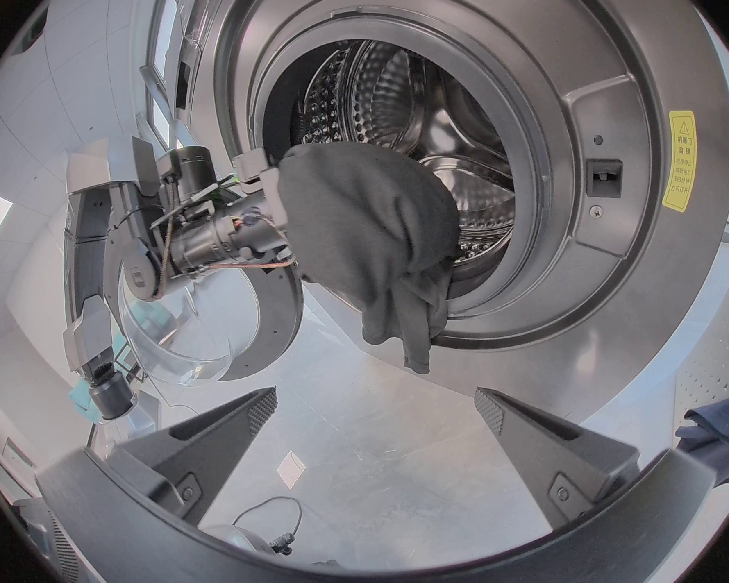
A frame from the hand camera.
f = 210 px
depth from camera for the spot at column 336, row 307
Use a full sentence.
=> The distance from the camera to the spot at column 336, row 307 is 47.6 centimeters.
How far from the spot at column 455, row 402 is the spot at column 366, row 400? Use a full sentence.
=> Measured point to point, the spot at column 366, row 400 and the spot at column 455, row 402 are 24.0 centimeters apart.
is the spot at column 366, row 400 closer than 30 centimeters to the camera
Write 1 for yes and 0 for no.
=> 0
